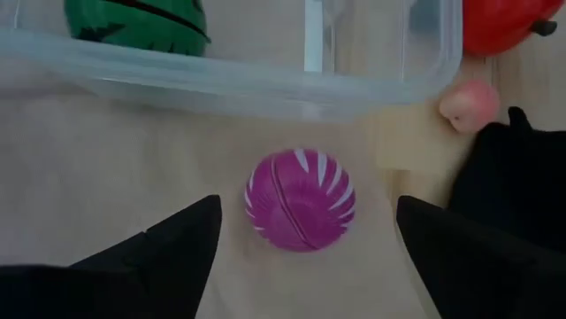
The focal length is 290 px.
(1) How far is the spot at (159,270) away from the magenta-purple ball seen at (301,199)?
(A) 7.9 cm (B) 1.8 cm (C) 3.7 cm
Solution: A
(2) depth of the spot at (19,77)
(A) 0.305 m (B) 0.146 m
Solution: B
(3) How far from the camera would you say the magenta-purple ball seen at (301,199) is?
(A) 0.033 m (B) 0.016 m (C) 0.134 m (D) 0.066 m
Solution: C
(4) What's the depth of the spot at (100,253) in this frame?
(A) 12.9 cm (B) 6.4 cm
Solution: B
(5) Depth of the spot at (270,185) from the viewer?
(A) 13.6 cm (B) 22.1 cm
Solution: A
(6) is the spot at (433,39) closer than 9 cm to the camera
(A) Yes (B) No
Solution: B
